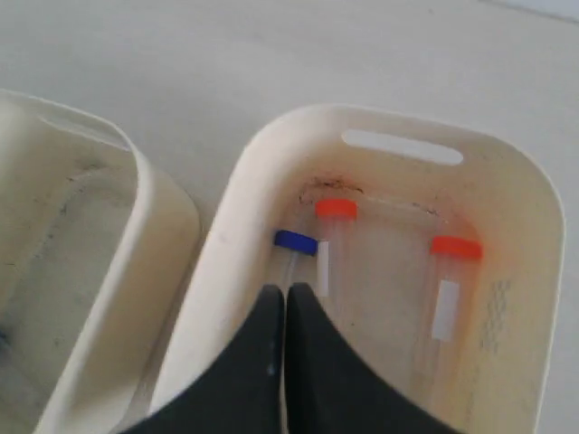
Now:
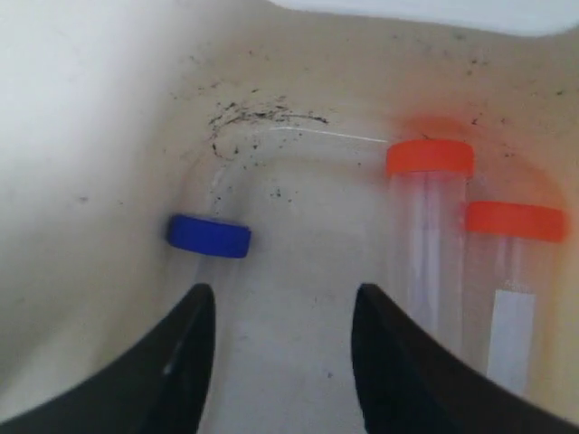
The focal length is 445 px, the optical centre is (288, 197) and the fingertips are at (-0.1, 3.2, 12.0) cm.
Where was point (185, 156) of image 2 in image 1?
[285, 202]
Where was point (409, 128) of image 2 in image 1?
[405, 199]
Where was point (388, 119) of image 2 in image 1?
[396, 193]
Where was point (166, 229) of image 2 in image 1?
[274, 237]
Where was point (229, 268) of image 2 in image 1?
[305, 260]
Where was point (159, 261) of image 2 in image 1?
[268, 255]
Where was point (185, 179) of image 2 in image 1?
[284, 213]
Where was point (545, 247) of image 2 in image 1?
[470, 261]
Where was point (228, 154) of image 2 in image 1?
[307, 202]
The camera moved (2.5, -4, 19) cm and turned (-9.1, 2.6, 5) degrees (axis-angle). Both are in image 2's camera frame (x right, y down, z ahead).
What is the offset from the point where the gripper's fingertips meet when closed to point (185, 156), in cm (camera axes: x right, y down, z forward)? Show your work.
Same point in image 1: (285, 202)
Lens distortion: small
Corrected for the turn = (285, 202) rotated by (9.1, -2.6, -5) degrees = (262, 132)
Parallax in x = 262 − 185 = 77 px
Pixels from centre = 262 − 288 = -26 px
Depth = (focal length × move right − pixels from centre × move ahead) ÷ parallax = (445 × 2.5 − (-26) × 19) ÷ 77 = (1112.5 − (-494)) ÷ 77 = 1606.5 ÷ 77 = 20.9 cm
Right of the camera = (x − centre x) × depth ÷ focal length = (185 − 288) × 20.9 ÷ 445 = -4.8 cm
Down from the camera = (y − centre y) × depth ÷ focal length = (156 − 197) × 20.9 ÷ 445 = -1.9 cm
Offset = (right, down, depth) − fingertips = (-4.8, -1.9, 20.9) − (-0.1, 3.2, 12.0) = (-4.7, -5.1, 8.9) cm
Between the fingers? no
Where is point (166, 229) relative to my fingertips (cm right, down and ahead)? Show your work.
Same point in image 1: (274, 237)
Lens distortion: small
Corrected for the turn = (274, 237) rotated by (9.1, -2.6, -5) degrees = (254, 168)
Parallax in x = 254 − 166 = 88 px
Pixels from centre = 254 − 288 = -34 px
Depth = (focal length × move right − pixels from centre × move ahead) ÷ parallax = (445 × 2.5 − (-34) × 19) ÷ 88 = (1112.5 − (-646)) ÷ 88 = 1758.5 ÷ 88 = 20.0 cm
Right of the camera = (x − centre x) × depth ÷ focal length = (166 − 288) × 20.0 ÷ 445 = -5.5 cm
Down from the camera = (y − centre y) × depth ÷ focal length = (229 − 197) × 20.0 ÷ 445 = 1.4 cm
Offset = (right, down, depth) − fingertips = (-5.5, 1.4, 20.0) − (-0.1, 3.2, 12.0) = (-5.4, -1.8, 8.0) cm
Between the fingers? no
